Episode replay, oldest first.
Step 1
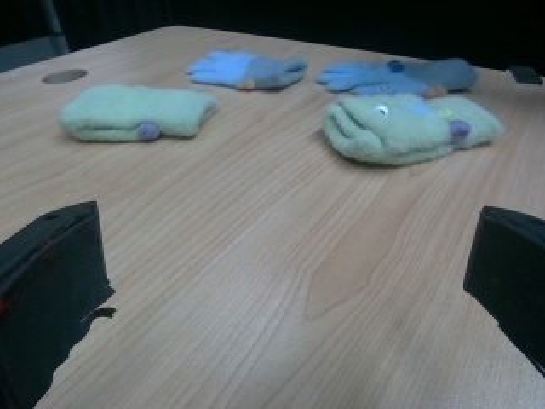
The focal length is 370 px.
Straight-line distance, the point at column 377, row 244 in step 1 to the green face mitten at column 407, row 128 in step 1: 0.092 m.
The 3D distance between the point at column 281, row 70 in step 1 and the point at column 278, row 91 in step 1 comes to 0.019 m.
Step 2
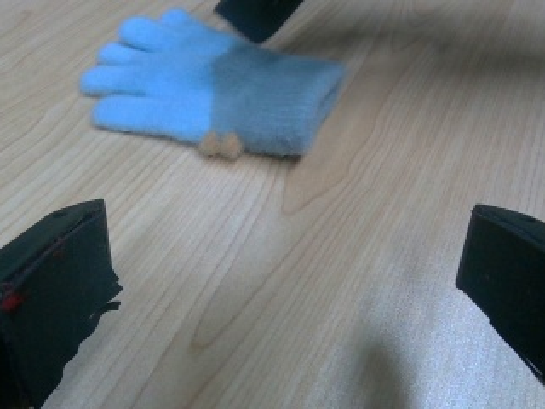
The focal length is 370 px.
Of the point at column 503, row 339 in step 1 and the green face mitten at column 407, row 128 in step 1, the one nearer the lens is the point at column 503, row 339 in step 1.
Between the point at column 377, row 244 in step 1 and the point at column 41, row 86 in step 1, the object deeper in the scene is the point at column 41, row 86 in step 1.
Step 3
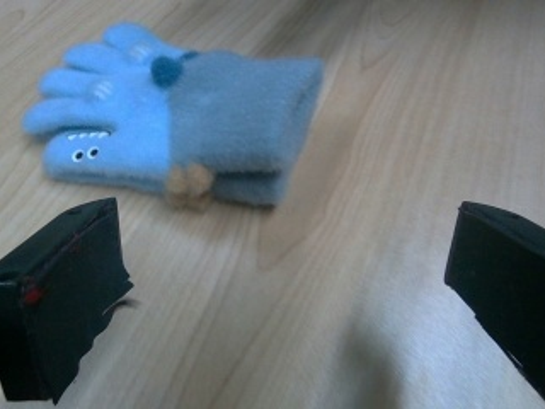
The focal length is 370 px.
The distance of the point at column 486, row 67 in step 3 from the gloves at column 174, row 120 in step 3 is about 0.168 m.
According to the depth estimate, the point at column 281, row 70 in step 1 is 0.346 m from the camera.
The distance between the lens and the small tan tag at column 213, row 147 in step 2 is 0.159 m.
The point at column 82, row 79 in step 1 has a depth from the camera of 0.398 m.
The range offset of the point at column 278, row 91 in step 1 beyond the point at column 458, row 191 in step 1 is 0.130 m.
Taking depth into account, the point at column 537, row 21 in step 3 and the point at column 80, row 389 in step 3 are 0.297 m apart.
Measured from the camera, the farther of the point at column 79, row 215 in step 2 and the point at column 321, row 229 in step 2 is the point at column 321, row 229 in step 2.
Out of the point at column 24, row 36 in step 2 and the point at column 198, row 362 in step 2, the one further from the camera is the point at column 24, row 36 in step 2.
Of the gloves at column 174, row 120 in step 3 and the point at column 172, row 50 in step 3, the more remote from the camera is the point at column 172, row 50 in step 3.
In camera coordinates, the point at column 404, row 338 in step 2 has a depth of 0.118 m.
